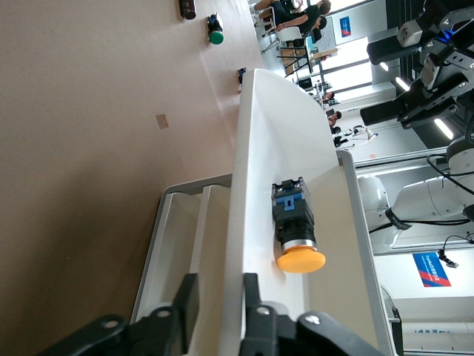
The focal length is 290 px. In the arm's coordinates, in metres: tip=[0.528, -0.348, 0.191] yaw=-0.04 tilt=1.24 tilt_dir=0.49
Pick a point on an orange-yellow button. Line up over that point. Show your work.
Orange-yellow button: at (300, 259)
Where the gripper would land: (2, 298)
Error right in the image ~ 0.087 m
Error up in the image ~ 0.026 m
Image right, in the arm's axes = (cos(yaw), sin(yaw)) = (cos(-0.04), sin(-0.04)) = (0.999, -0.040)
Image up, in the arm's axes = (-sin(yaw), cos(yaw)) = (0.040, 0.999)
Move = error right * image right + error up * image up = 0.087 * (0.999, -0.040) + 0.026 * (0.040, 0.999) = (0.088, 0.022) m
Goal = tip + move = (0.528, -0.348) + (0.088, 0.022) = (0.616, -0.326) m
Length of the move = sqrt(0.088**2 + 0.022**2) = 0.091 m
Lined up to begin with (within 0.02 m)? 0.091 >= 0.02, so no
